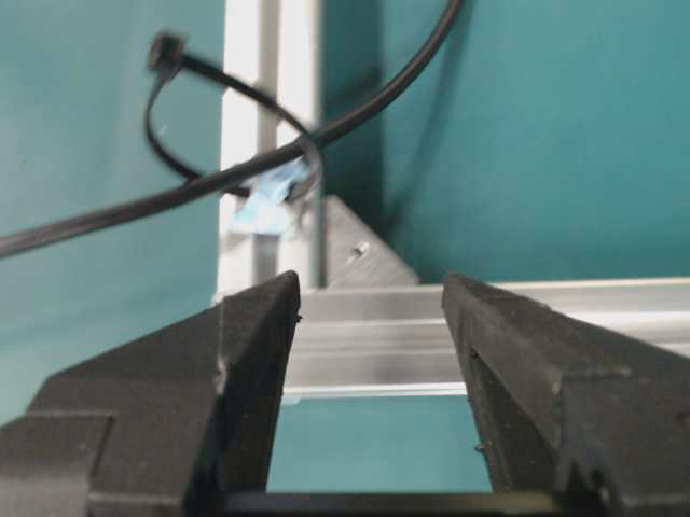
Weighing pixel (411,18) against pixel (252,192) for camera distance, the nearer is pixel (252,192).
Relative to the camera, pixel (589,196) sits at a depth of 0.241 m.
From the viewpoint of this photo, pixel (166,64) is 0.136 m away.
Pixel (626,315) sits 0.202 m from the camera.
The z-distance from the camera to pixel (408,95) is 0.253 m.
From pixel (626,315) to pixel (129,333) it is 0.158 m.
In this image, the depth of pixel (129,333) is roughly 0.236 m.
